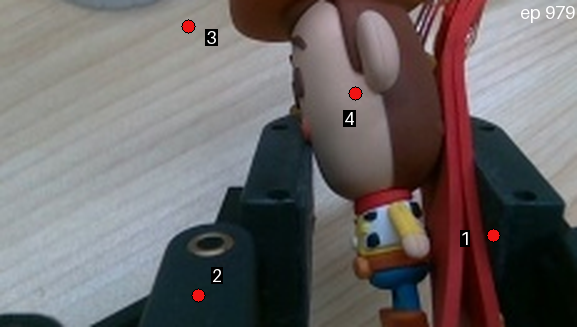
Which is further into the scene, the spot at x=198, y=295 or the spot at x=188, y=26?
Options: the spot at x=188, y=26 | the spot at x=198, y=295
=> the spot at x=188, y=26
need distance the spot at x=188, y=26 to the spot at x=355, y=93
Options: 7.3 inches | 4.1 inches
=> 4.1 inches
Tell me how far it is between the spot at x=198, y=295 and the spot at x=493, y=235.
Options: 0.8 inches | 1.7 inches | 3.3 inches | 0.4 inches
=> 1.7 inches
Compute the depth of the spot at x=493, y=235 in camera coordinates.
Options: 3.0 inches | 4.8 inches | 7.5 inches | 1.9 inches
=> 3.0 inches
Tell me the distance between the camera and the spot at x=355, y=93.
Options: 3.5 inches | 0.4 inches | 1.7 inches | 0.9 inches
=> 3.5 inches
